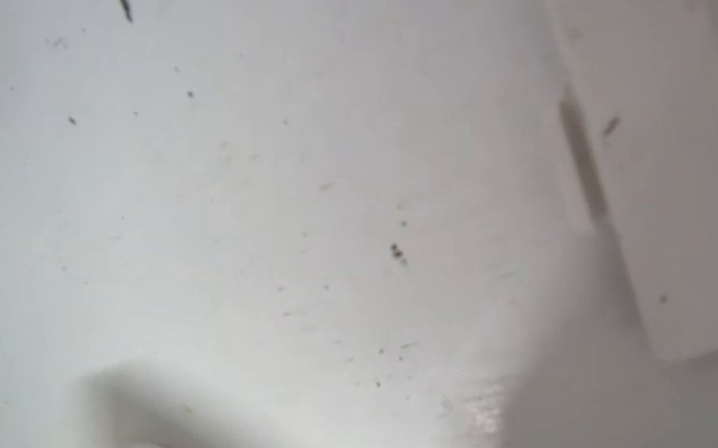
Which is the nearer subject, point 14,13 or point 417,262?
point 417,262

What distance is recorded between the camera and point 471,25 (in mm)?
81

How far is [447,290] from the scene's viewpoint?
0.095 meters

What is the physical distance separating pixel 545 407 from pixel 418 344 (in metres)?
0.026

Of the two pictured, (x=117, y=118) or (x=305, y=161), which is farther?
(x=117, y=118)

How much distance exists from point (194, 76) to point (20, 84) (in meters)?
0.054

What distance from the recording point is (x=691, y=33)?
6.6 cm

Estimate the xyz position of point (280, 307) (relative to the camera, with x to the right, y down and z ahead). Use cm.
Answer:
(-1.6, 1.7, 11.7)

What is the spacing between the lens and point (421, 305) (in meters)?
0.098

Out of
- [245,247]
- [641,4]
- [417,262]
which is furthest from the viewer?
[245,247]

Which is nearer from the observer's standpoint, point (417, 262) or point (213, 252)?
point (417, 262)

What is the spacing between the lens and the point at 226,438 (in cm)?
14.4

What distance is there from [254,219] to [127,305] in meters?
0.055

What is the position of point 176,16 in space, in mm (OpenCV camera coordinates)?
(-32, -33, 109)

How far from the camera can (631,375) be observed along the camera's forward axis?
0.081 metres

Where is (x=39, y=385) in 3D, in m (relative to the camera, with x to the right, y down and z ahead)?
(-0.106, 0.052, 0.189)

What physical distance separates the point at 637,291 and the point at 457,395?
1.55 inches

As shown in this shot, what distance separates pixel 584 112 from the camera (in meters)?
0.075

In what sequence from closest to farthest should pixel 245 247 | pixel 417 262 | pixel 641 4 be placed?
pixel 641 4 → pixel 417 262 → pixel 245 247

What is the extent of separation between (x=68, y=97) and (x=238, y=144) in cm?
4.7

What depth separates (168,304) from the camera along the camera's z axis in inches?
5.37

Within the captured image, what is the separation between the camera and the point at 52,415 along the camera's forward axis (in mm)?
192
